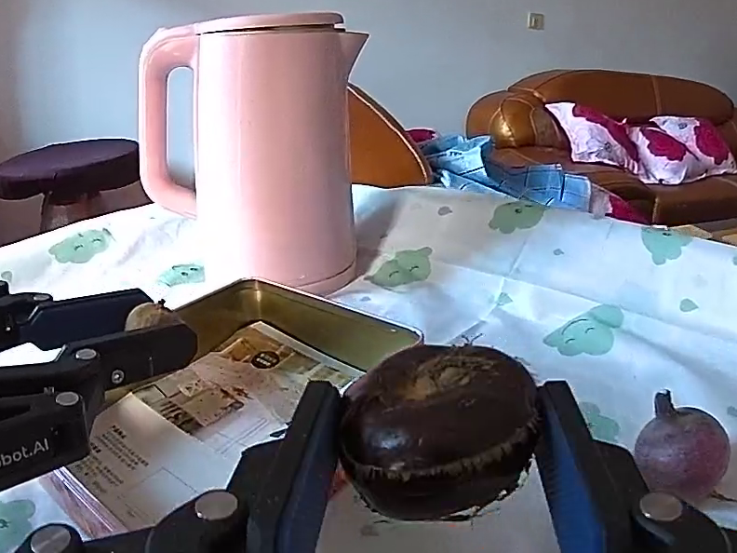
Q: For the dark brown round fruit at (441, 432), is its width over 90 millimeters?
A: No
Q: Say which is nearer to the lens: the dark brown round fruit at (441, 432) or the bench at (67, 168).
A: dark brown round fruit
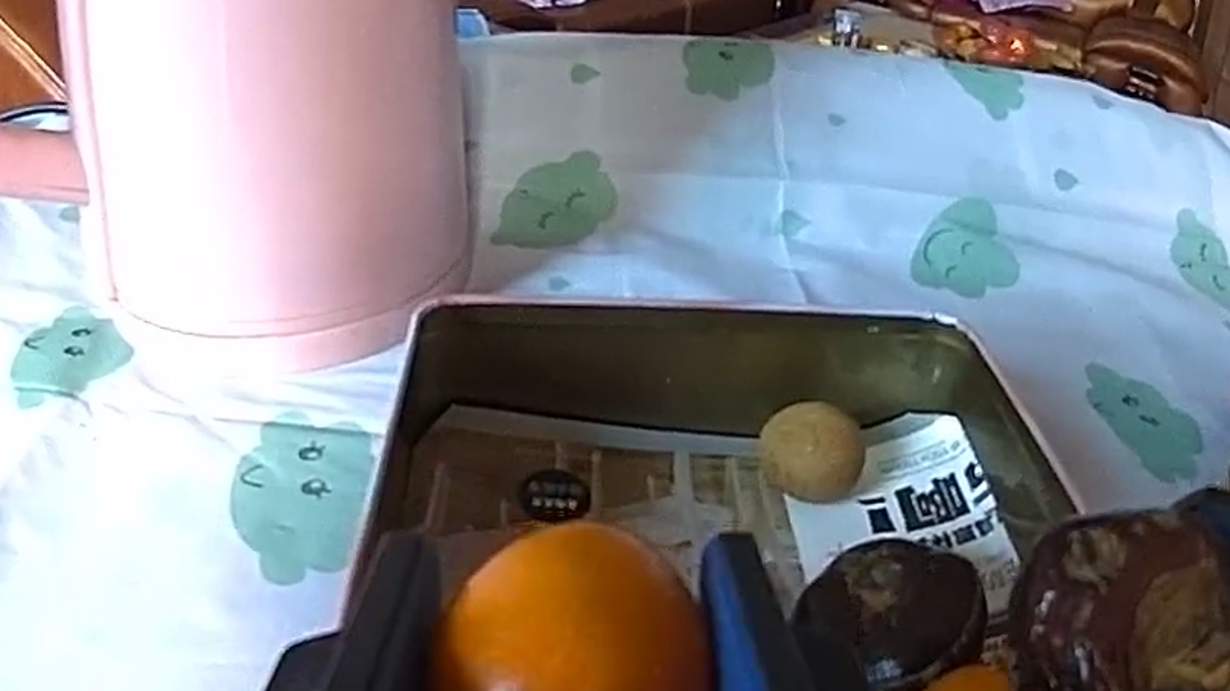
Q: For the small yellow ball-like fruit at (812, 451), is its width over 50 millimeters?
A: No
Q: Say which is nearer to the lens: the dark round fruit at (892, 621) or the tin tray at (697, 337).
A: dark round fruit
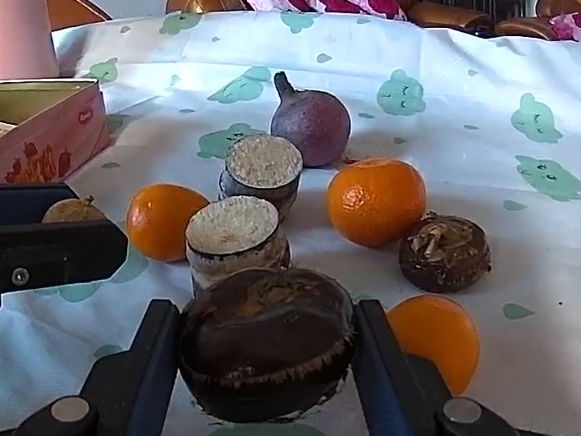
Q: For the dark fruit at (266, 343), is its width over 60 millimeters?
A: No
